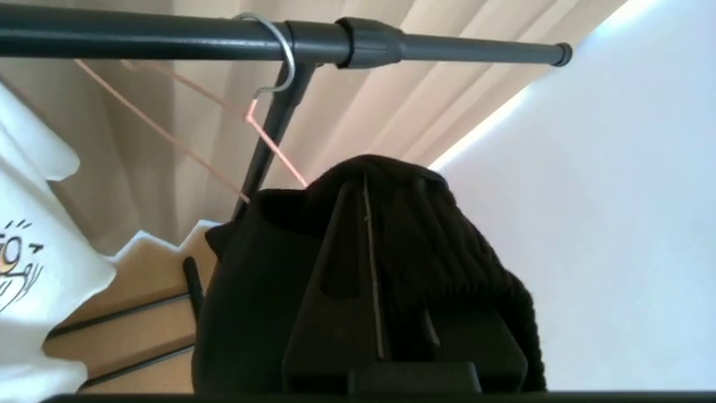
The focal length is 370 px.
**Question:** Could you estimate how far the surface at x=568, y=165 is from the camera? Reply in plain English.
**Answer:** The surface at x=568, y=165 sits 1043 mm from the camera.

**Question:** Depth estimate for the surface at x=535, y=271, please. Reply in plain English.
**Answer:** From the viewpoint of this photo, the surface at x=535, y=271 is 1173 mm away.

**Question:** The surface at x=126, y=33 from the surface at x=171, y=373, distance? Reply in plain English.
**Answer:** The straight-line distance between the surface at x=126, y=33 and the surface at x=171, y=373 is 1188 mm.

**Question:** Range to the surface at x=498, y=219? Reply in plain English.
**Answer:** The surface at x=498, y=219 sits 1267 mm from the camera.

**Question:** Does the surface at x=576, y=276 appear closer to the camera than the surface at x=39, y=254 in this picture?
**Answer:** No

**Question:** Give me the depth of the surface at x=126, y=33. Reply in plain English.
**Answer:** The range from the camera to the surface at x=126, y=33 is 190 mm.

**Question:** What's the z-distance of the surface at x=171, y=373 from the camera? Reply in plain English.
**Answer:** The surface at x=171, y=373 lies at roughly 1105 mm from the camera.

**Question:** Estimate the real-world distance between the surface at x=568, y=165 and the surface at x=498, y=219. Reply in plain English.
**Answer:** The surface at x=568, y=165 and the surface at x=498, y=219 are 299 mm apart.

